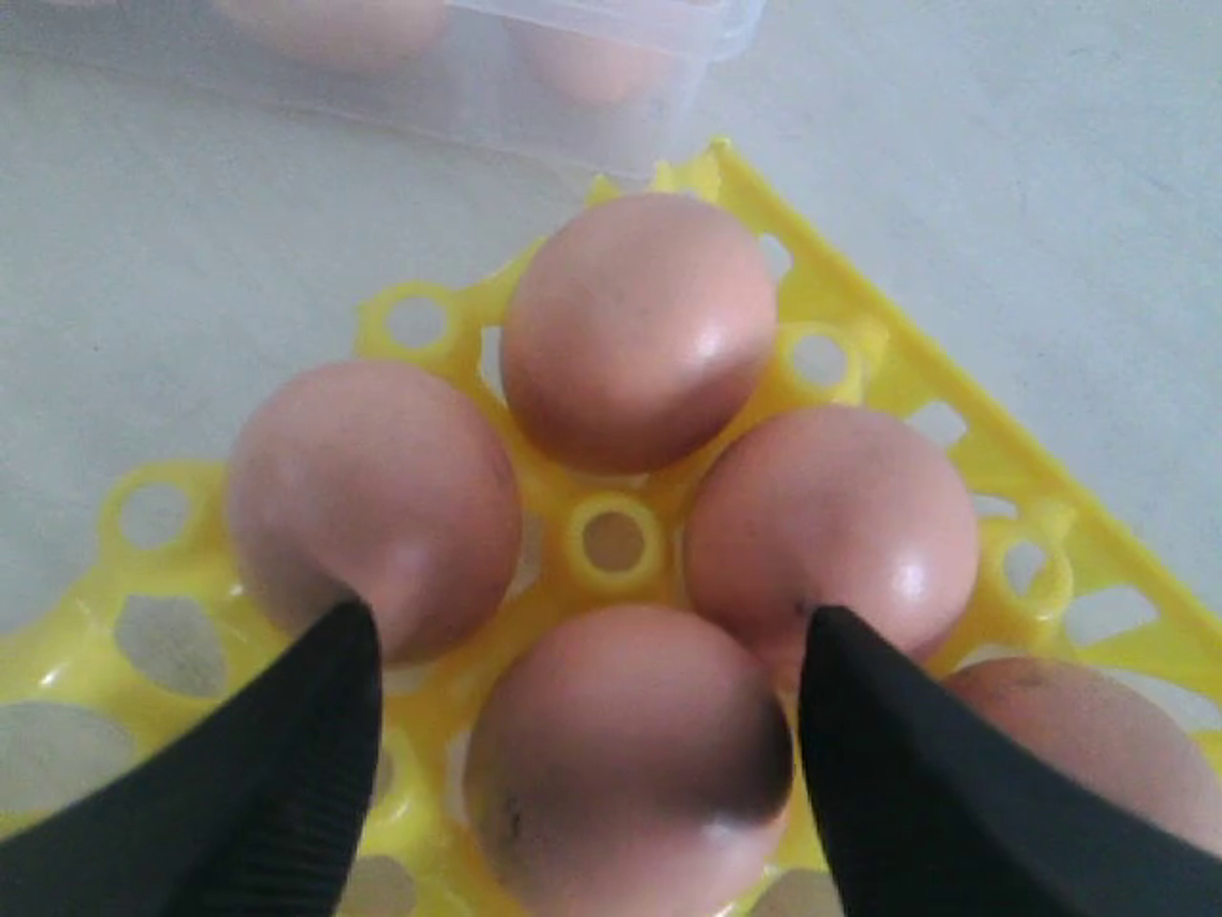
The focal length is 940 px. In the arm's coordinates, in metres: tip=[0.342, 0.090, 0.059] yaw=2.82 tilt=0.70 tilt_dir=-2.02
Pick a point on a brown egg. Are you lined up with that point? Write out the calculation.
Brown egg: at (623, 782)
Spot straight below the gripper: (603, 669)
Gap right in the picture ≈ 0.000 m
Gap up in the picture ≈ -0.014 m
Picture right, in the arm's axes = (cos(yaw), sin(yaw)) = (cos(2.82), sin(2.82)) = (-0.949, 0.316)
Picture up, in the arm's axes = (-sin(yaw), cos(yaw)) = (-0.316, -0.949)
Move = gap right · picture right + gap up · picture up = 0.000 · (-0.949, 0.316) + (-0.014) · (-0.316, -0.949) = (0.004, 0.013) m
Goal = tip + move = (0.342, 0.090) + (0.004, 0.013) = (0.346, 0.103) m
Distance to move = √(0.004² + 0.013²) = 0.014 m
Lined up (within 0.02 m)? 0.014 < 0.02, so yes
